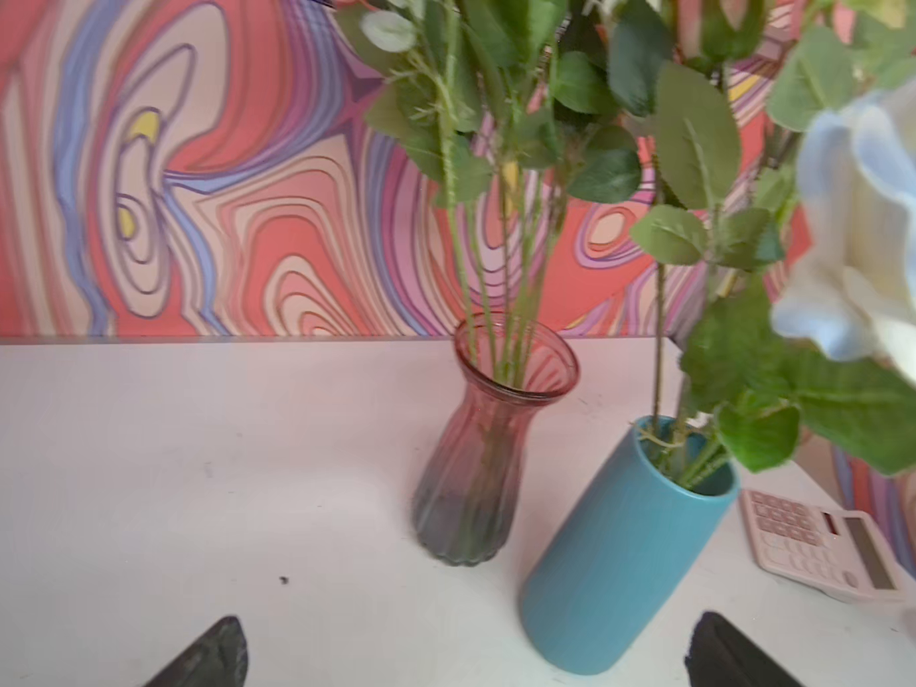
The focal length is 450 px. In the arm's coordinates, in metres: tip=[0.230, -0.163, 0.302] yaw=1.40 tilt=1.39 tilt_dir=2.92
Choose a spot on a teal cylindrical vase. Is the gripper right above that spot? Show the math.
Teal cylindrical vase: pixel (622, 551)
Where the gripper would land: below the picture
Gap right in the picture ≈ 0.146 m
Gap up in the picture ≈ 0.132 m
Picture right, in the arm's axes = (cos(yaw), sin(yaw)) = (cos(1.40), sin(1.40)) = (0.170, 0.985)
Picture up, in the arm's axes = (-sin(yaw), cos(yaw)) = (-0.985, 0.170)
Move = gap right × picture right + gap up × picture up = 0.146 × (0.170, 0.985) + 0.132 × (-0.985, 0.170) = (-0.105, 0.166) m
New position = tip + move = (0.230, -0.163) + (-0.105, 0.166) = (0.125, 0.003) m
Distance to move = √((-0.105)² + 0.166²) = 0.196 m
Lined up (within 0.02 m)? 0.196 ≥ 0.02, so no
